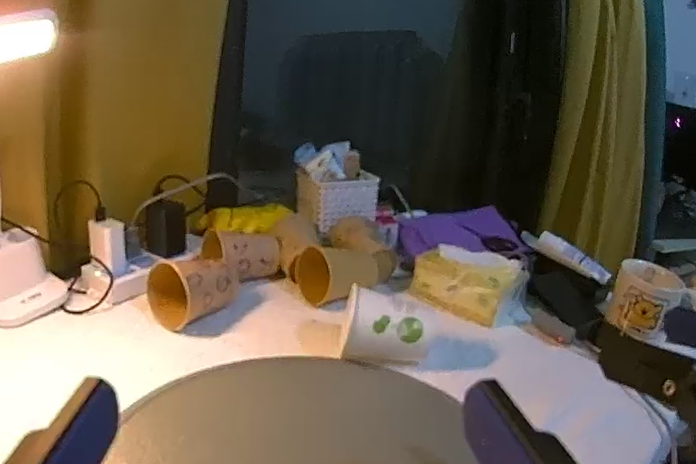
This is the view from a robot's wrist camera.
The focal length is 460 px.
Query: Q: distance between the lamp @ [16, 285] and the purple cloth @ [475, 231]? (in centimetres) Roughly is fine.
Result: 67
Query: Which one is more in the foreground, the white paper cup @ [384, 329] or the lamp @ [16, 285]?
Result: white paper cup
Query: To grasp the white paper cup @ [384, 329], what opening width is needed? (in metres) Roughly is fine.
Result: 0.06
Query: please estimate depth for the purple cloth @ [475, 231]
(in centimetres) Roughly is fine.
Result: 71
